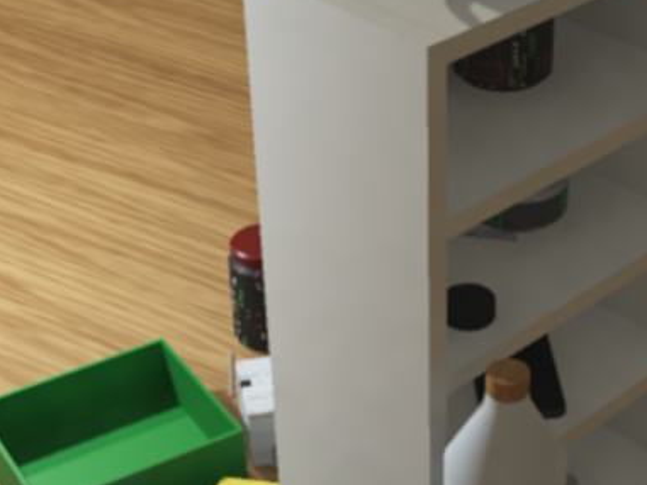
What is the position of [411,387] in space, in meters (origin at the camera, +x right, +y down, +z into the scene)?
(0.063, 0.104, 1.134)

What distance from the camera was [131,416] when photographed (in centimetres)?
155.5

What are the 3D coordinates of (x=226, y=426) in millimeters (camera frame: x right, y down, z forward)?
(-88, 168, 1461)

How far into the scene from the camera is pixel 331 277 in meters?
1.157

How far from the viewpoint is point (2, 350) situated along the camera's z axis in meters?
1.662

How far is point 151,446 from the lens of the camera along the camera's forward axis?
151.4cm

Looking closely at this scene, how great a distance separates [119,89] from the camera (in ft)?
7.071

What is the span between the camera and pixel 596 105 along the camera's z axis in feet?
3.890

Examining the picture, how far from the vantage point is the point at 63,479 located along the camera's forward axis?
148.2cm

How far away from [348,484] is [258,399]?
0.768 feet

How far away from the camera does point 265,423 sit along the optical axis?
1461mm

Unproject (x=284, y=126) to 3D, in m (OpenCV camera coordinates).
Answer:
(-0.027, -0.082, 1.128)

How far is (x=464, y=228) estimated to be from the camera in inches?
42.30
